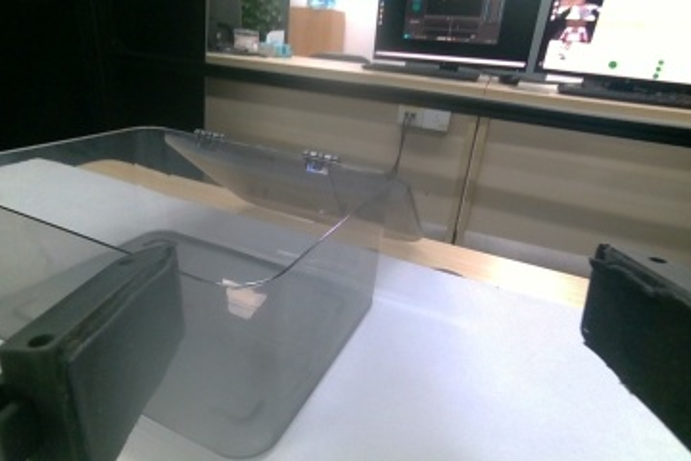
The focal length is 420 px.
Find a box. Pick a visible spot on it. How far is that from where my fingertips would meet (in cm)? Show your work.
Where the fingertips would meet: pixel (377, 254), depth ≈ 11.2 cm
Box: pixel (275, 218), depth ≈ 35.0 cm
Ahead = object depth - fingertip depth = 35.0 - 11.2 = 23.8 cm
Right of the fingertips ≈ -6.7 cm
Down from the fingertips ≈ -1.6 cm
Straight-line distance = √(ahead² + right² + down²) = √(23.8² + (-6.7)² + (-1.6)²) = 24.8 cm
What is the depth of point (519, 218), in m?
1.431
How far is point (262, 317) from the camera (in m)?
0.165
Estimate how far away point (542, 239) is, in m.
1.428
